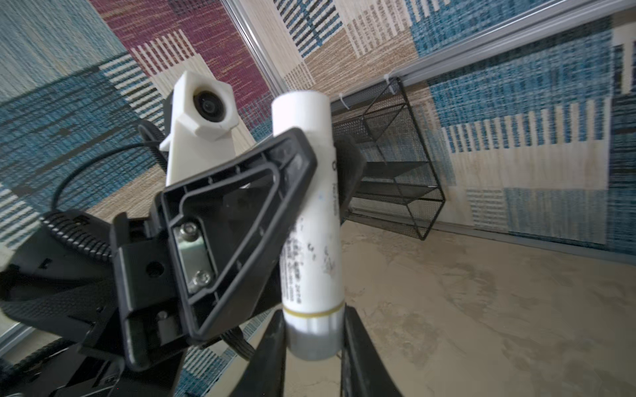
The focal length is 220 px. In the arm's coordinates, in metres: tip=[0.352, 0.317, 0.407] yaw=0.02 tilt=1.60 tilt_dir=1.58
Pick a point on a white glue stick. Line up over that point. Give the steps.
White glue stick: pixel (312, 287)
Spot straight below the gripper: (312, 323)
Gap right in the picture ~ 0.013 m
Gap up in the picture ~ -0.006 m (measured parallel to the ground, though from here the point appears above the landing spot)
Picture right, in the arm's axes = (cos(yaw), sin(yaw)) = (cos(0.02), sin(0.02)) = (1.000, 0.020)
Picture up, in the arm's axes = (-sin(yaw), cos(yaw)) = (-0.020, 1.000)
Move = gap right * picture right + gap up * picture up = 0.013 * (1.000, 0.020) + (-0.006) * (-0.020, 1.000) = (0.013, -0.006) m
Goal = tip + move = (0.352, 0.317) + (0.013, -0.006) = (0.365, 0.311) m
Length of the move = sqrt(0.013**2 + (-0.006)**2) = 0.014 m
Lined up already (within 0.02 m)? 0.014 < 0.02, so yes
